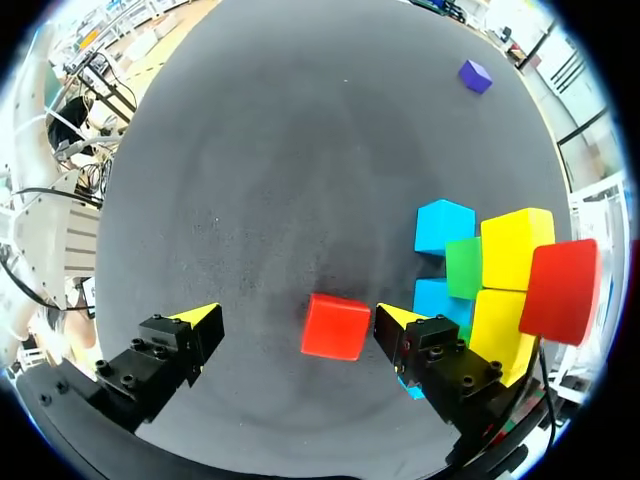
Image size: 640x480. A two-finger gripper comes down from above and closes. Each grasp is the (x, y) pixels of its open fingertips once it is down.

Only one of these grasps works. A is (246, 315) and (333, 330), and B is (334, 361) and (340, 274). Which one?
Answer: B

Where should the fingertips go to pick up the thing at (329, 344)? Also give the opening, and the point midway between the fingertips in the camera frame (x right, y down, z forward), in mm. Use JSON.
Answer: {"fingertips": [[287, 311], [373, 325]], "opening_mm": 53, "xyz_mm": [15, 52, 117]}

